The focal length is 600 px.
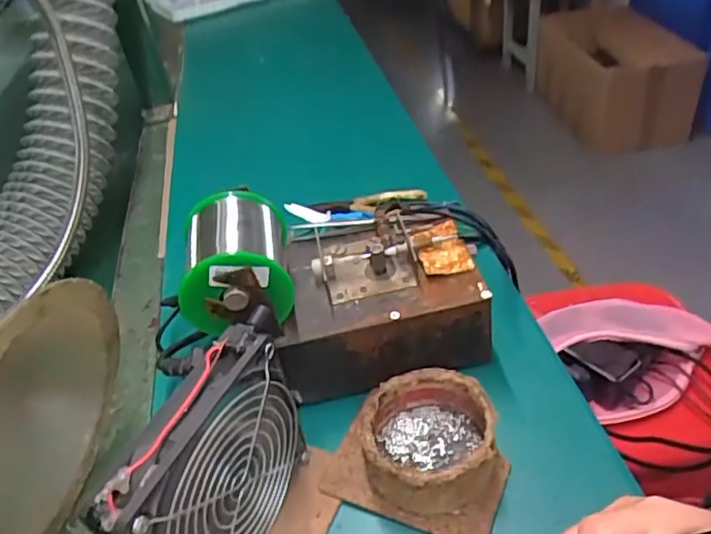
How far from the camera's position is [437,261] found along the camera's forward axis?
42.6 centimetres

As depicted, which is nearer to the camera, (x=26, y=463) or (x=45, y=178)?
(x=26, y=463)

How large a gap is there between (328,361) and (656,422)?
466mm

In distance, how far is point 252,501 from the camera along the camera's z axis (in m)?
0.34

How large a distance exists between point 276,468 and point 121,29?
0.66m

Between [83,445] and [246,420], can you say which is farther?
[83,445]

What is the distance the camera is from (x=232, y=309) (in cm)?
37.4

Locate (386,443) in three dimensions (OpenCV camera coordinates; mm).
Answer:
(21, 118, 400)

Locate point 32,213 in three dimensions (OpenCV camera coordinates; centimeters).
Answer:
(-29.3, -4.9, 55.9)

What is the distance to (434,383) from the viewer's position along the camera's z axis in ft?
1.32

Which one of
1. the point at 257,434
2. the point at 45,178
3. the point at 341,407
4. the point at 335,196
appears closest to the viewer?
the point at 257,434

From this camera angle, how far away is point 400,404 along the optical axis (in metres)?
0.42

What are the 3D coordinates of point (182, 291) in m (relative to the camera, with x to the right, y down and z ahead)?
(-0.104, 0.015, 0.365)

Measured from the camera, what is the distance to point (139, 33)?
80.3 centimetres

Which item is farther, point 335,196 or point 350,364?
point 335,196

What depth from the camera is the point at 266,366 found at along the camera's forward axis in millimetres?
331

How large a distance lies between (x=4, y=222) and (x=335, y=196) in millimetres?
1105

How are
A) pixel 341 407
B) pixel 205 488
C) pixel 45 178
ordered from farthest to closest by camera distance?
1. pixel 45 178
2. pixel 341 407
3. pixel 205 488

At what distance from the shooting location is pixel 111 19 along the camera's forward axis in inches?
23.56

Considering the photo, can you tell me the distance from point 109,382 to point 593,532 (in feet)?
1.06

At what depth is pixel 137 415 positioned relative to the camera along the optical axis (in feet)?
1.52

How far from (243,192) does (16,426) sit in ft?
0.67

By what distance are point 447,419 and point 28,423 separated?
0.27 metres
